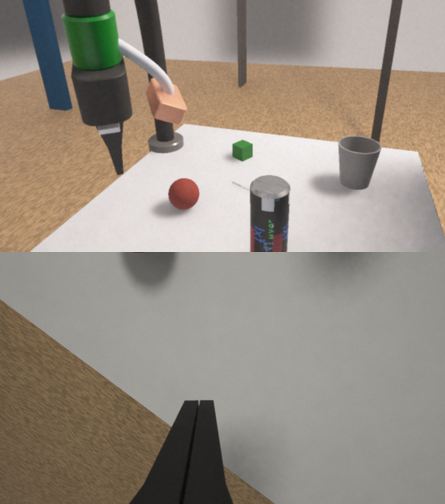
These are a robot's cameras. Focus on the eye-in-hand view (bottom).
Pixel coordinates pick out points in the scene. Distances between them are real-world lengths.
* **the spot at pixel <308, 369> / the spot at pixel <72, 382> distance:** 58.4 inches.
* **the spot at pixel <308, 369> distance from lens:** 9.6 inches.
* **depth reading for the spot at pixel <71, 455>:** 65.7 inches.
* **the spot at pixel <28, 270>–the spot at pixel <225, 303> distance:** 8.5 inches.
